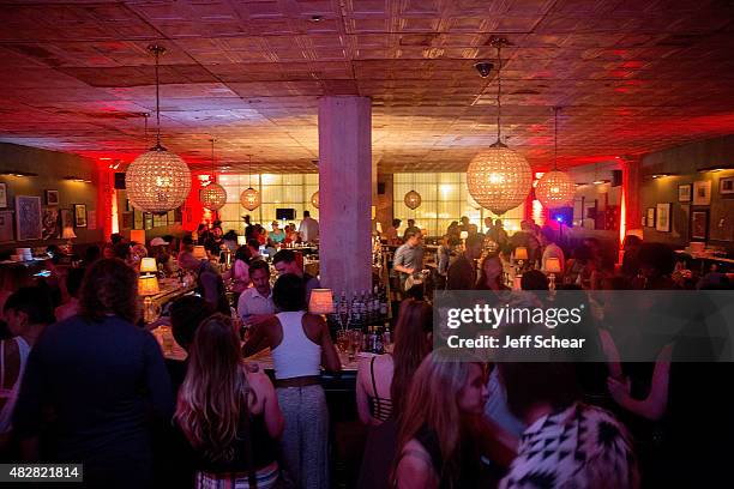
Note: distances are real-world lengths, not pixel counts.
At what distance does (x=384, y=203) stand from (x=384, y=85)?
1518 centimetres

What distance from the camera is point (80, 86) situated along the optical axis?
18.3ft

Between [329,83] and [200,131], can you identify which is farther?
[200,131]

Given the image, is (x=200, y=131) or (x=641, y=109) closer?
(x=641, y=109)

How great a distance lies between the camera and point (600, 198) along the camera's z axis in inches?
659

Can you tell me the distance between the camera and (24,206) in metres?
11.0

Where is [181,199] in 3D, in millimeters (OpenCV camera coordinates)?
(-1597, -388, 4906)

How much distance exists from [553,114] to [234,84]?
4348 millimetres

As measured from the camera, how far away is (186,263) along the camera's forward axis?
700cm

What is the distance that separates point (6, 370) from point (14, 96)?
13.5 ft

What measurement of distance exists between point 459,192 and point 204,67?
17.3 m

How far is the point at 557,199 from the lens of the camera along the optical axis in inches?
295

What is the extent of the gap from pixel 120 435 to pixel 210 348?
535mm

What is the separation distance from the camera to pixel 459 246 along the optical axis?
1261cm

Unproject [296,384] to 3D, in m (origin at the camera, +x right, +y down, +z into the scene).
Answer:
(-0.42, 0.84, 3.41)

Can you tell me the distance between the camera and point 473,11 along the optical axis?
11.5 ft

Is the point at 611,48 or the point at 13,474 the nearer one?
the point at 13,474

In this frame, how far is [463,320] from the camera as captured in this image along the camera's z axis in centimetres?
480

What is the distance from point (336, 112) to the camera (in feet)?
20.2

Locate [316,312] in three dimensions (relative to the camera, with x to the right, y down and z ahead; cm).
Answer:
(-42, 56, 467)

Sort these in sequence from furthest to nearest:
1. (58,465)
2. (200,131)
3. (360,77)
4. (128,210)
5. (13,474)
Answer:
(128,210)
(200,131)
(360,77)
(13,474)
(58,465)

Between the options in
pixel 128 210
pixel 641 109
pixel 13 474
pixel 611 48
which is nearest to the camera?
pixel 13 474

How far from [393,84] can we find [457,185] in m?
16.3
